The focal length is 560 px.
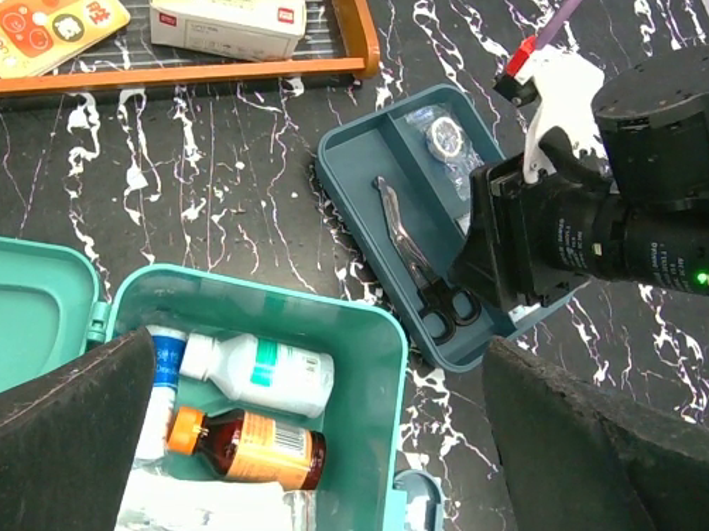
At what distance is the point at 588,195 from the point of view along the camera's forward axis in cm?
32.8

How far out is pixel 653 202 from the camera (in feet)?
0.890

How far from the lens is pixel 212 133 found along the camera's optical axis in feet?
1.427

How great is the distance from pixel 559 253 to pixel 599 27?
1.295 feet

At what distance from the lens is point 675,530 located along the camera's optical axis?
6.8 cm

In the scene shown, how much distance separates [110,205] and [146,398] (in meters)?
0.293

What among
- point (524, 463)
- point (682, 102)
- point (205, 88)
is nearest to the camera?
point (524, 463)

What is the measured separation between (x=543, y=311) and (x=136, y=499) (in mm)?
346

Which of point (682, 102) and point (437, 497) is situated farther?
point (437, 497)

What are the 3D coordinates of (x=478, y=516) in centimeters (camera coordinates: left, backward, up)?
(-9.5, -42.8, -19.4)

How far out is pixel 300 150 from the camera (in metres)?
0.457

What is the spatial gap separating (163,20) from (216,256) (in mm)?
176

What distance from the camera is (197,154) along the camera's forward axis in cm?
42.6

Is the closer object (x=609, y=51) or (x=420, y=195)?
(x=420, y=195)

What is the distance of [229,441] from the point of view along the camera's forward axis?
33.8cm

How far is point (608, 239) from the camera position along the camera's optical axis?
310mm

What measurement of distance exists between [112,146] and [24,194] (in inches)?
2.79

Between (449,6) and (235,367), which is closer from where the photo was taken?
(235,367)

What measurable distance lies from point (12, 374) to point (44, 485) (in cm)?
23.4

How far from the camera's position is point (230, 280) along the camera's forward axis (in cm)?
28.4

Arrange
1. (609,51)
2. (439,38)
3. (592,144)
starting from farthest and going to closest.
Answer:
1. (609,51)
2. (439,38)
3. (592,144)

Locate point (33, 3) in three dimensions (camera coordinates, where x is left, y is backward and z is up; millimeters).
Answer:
(236, -393, 193)

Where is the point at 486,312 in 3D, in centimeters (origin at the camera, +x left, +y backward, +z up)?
(-11.1, -47.4, -4.0)
